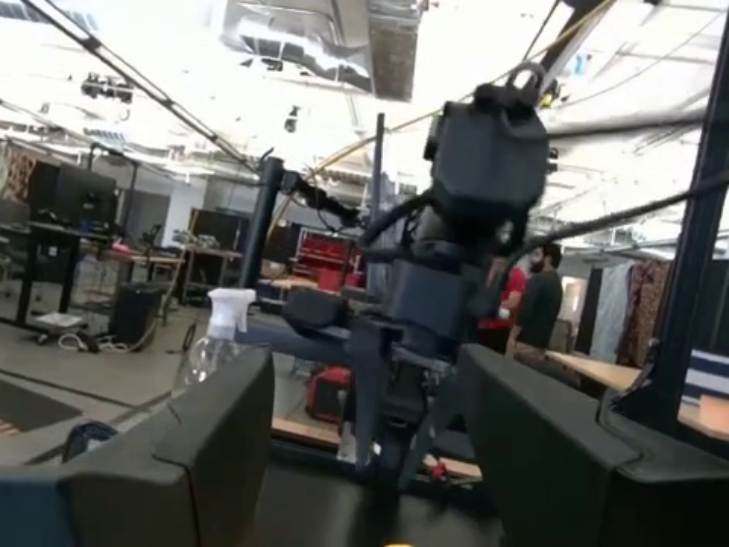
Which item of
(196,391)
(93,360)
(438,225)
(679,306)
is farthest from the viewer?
(93,360)

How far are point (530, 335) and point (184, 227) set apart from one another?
3.786 metres

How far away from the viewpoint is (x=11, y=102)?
4.763 m

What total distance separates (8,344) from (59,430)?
1.574 meters

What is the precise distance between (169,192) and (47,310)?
1.859 meters

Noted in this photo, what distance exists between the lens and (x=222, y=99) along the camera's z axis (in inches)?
209.48

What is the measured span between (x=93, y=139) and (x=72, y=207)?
1561 millimetres

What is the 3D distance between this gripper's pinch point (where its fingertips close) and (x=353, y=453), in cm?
73.8

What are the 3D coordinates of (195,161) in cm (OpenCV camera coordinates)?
(-193.5, -127.3, 546.7)

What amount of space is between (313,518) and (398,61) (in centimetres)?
387.5

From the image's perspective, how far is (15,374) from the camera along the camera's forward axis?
9.681 feet

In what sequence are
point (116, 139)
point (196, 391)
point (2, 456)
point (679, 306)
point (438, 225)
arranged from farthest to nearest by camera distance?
1. point (116, 139)
2. point (2, 456)
3. point (679, 306)
4. point (438, 225)
5. point (196, 391)

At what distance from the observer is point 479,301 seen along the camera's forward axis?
31.1 cm

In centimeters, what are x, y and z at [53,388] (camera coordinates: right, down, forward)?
(-195.0, 72.0, 290.9)

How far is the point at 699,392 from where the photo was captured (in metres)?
2.356

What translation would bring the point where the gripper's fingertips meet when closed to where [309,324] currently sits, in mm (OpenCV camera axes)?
(-39, 14, 222)

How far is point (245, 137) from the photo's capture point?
217.62 inches

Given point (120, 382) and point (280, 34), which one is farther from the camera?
point (280, 34)

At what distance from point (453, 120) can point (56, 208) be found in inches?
172.58

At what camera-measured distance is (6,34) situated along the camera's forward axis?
458.0cm

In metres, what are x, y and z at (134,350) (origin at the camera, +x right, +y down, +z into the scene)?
(-2.002, 0.666, 4.105)

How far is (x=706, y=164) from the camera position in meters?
0.752

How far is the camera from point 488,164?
0.894ft

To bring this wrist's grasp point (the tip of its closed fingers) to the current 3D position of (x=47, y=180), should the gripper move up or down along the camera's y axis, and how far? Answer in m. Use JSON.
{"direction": "up", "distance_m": 0.787}

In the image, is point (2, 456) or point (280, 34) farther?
point (280, 34)

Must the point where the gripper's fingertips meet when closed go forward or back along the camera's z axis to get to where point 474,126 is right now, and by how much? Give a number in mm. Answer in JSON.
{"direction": "forward", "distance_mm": 165}

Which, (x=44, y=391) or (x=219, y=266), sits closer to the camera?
(x=44, y=391)
